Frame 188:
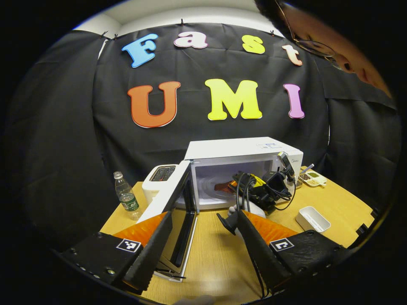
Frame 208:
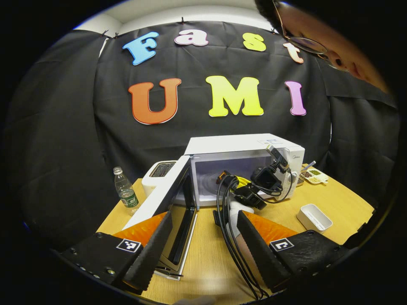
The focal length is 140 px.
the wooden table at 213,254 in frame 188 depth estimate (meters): 0.264
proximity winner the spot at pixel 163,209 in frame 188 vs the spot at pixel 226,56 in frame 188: spot at pixel 163,209 in frame 188
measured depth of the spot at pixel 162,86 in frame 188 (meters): 0.652
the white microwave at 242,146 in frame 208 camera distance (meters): 0.419
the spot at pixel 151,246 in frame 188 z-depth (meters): 0.071
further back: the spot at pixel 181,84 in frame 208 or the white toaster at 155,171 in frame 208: spot at pixel 181,84 in frame 208
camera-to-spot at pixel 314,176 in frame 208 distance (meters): 0.532
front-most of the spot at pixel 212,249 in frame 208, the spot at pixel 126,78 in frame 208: spot at pixel 212,249 in frame 208
